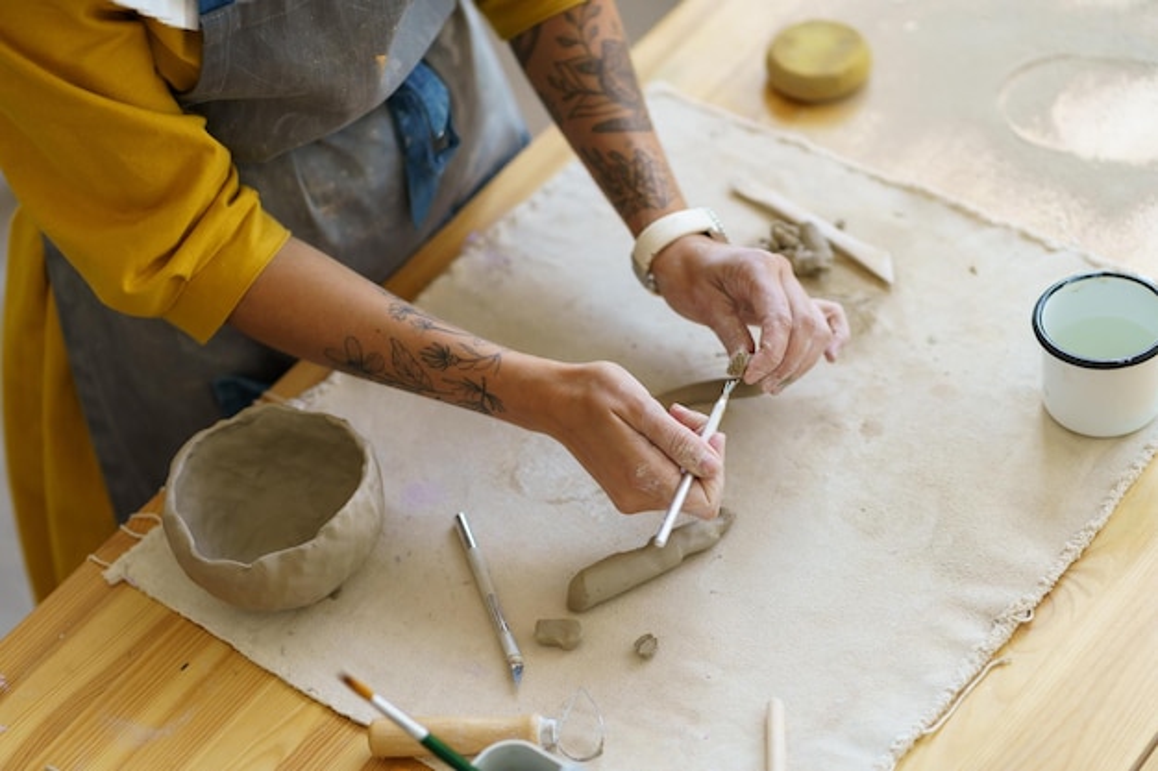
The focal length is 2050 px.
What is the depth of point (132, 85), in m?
1.17
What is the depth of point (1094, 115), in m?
1.42
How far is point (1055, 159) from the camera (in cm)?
138.9
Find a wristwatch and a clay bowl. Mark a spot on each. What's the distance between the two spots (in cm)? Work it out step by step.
Wristwatch: pixel (668, 235), depth: about 131.0 cm
Clay bowl: pixel (272, 507), depth: about 125.8 cm
Offset across the image: about 29.9 cm
Depth offset = 131.0 - 125.8 = 5.2 cm
Total distance = sqrt(offset across the image^2 + depth offset^2) = sqrt(29.9^2 + 5.2^2) = 30.3 cm
